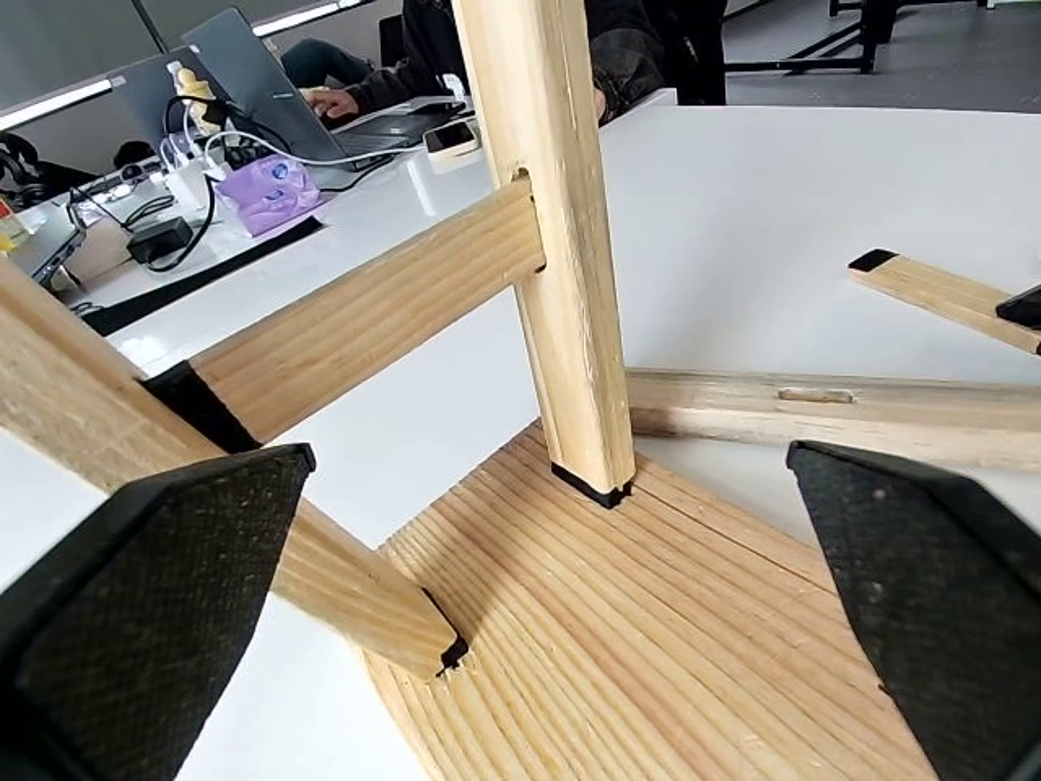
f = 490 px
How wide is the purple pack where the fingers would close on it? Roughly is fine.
The purple pack: about 0.11 metres.
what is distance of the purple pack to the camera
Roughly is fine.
I'd estimate 0.69 metres.
